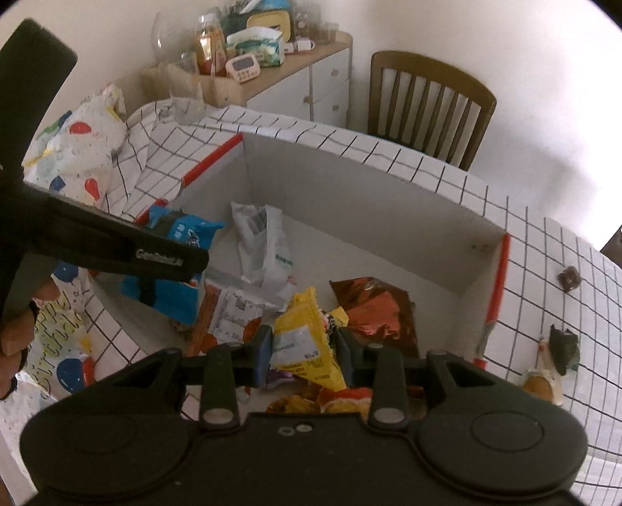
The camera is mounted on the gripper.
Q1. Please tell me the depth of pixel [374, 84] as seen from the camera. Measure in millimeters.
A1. About 829 mm.

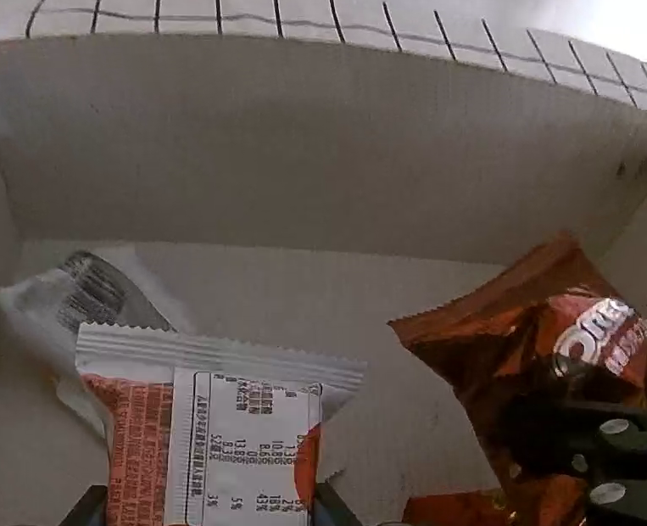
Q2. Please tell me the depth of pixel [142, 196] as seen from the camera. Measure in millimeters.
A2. About 232 mm.

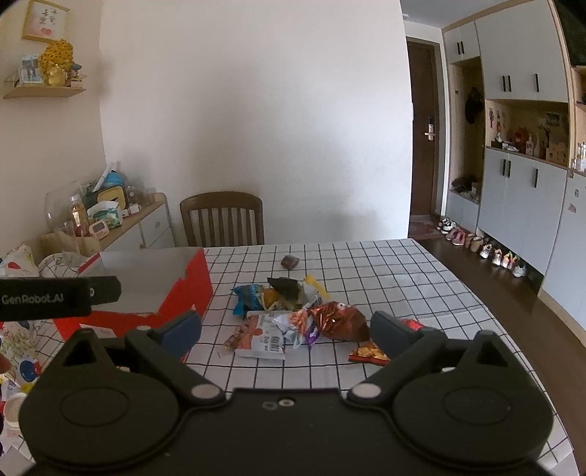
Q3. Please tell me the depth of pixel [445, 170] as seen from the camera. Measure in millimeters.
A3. About 2501 mm.

